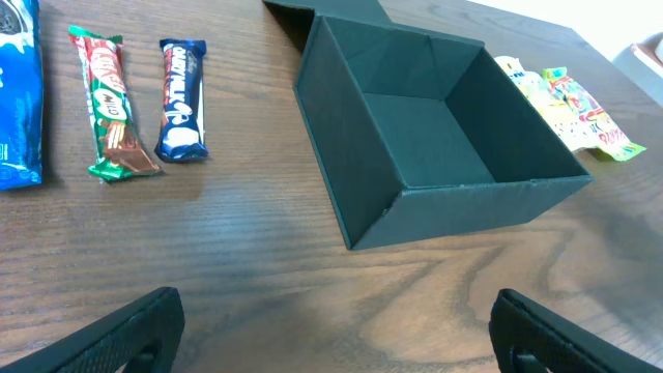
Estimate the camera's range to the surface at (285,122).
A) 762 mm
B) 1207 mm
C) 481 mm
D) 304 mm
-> D) 304 mm
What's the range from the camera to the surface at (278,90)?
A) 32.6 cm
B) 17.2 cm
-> A) 32.6 cm
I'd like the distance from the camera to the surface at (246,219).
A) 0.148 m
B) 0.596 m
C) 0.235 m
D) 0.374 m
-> C) 0.235 m
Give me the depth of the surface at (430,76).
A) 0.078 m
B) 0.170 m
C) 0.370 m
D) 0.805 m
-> C) 0.370 m
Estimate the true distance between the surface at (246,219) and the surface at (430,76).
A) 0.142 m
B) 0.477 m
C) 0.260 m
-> C) 0.260 m
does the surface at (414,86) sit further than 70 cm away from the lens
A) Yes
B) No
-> B) No
